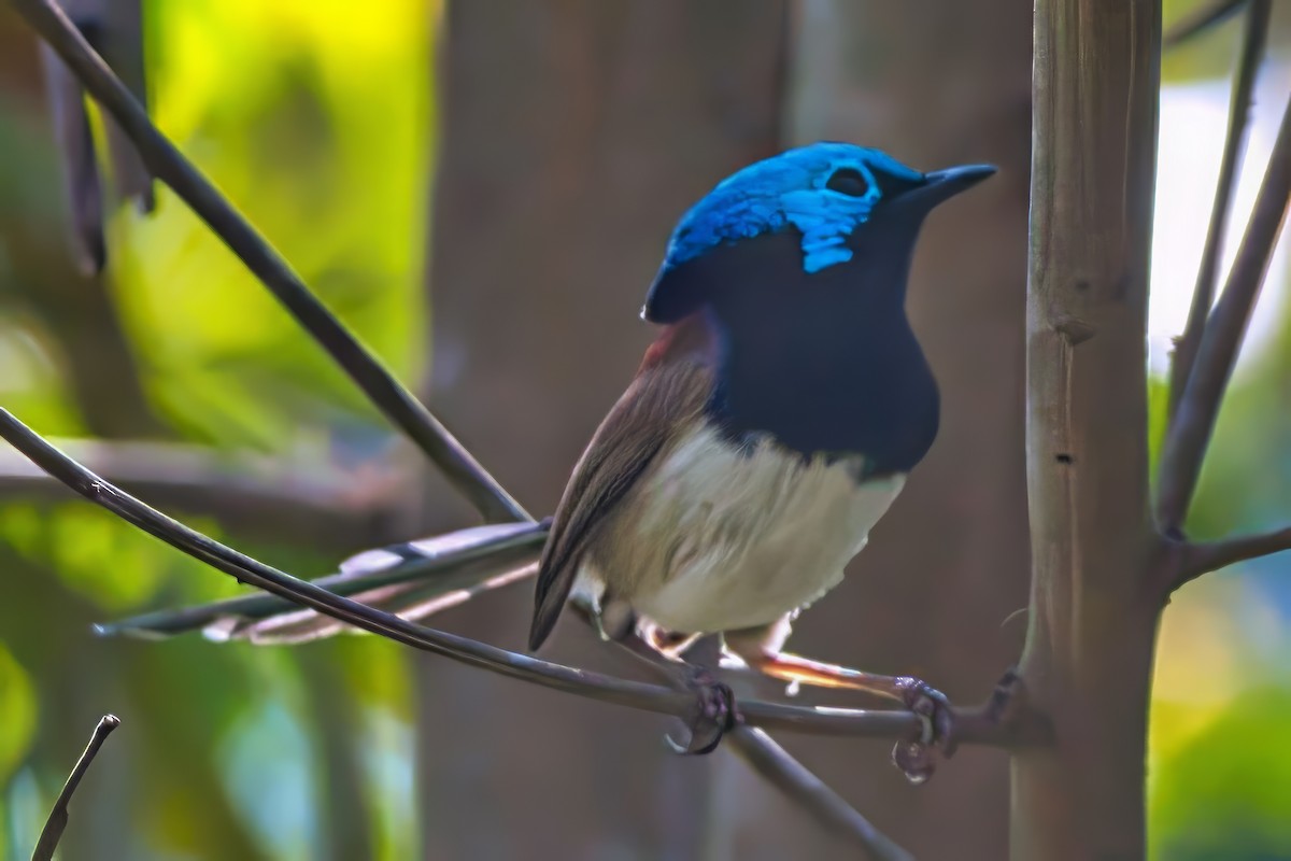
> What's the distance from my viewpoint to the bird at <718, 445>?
It's roughly 211 millimeters from the lens.
